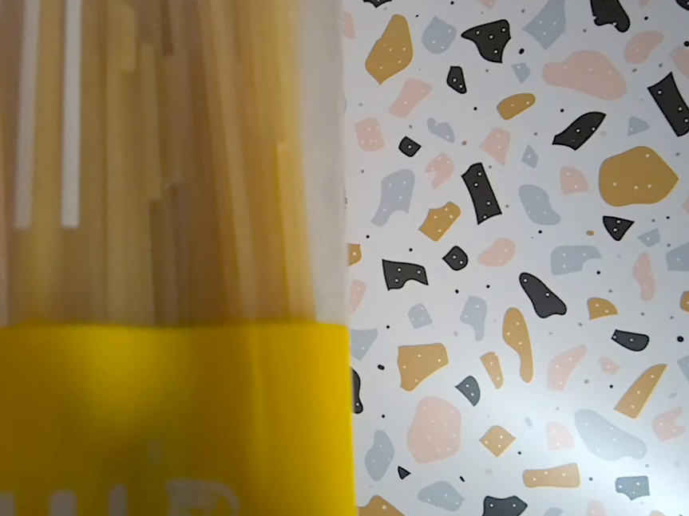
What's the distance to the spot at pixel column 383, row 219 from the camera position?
56.5 centimetres
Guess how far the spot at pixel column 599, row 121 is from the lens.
58.8 centimetres
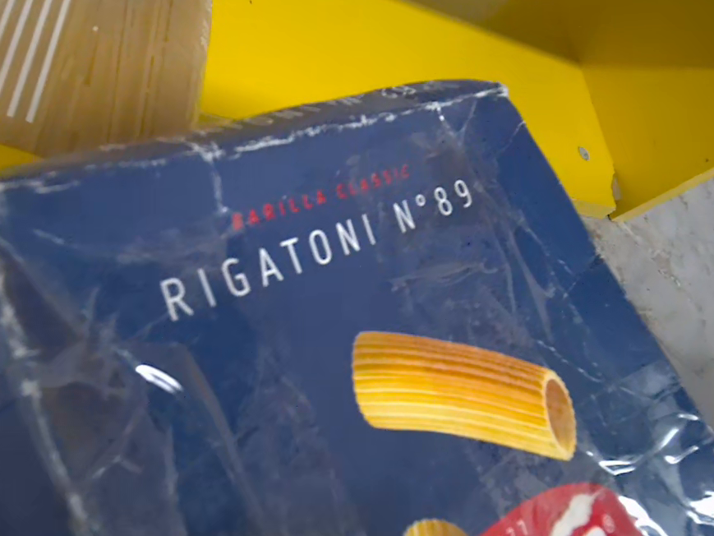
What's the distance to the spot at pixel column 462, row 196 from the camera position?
14.3 centimetres
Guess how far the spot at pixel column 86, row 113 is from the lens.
16.9 centimetres
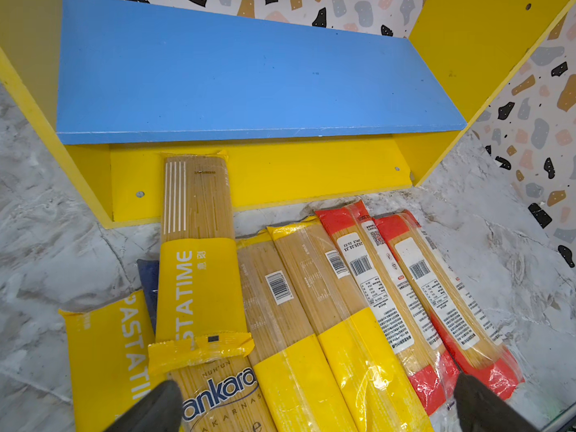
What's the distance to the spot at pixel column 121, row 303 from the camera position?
30.6 centimetres
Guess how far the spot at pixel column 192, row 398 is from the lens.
26.4 centimetres
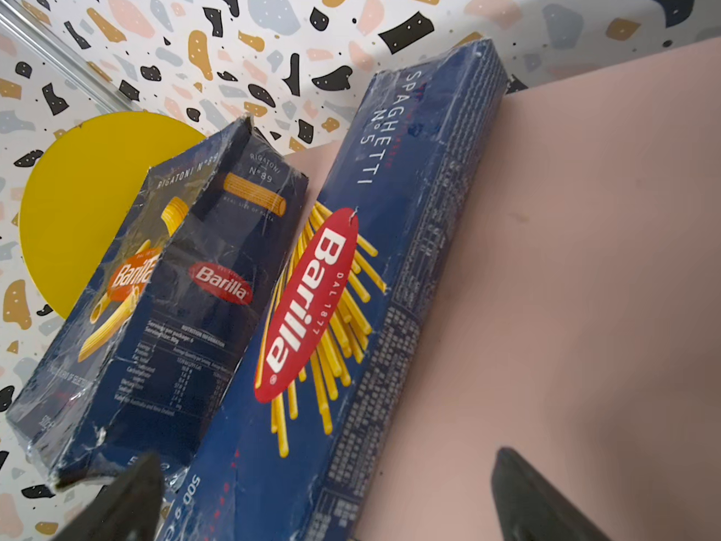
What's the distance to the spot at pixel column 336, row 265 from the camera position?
16.8 centimetres
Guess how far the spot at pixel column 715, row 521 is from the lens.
9.1 centimetres
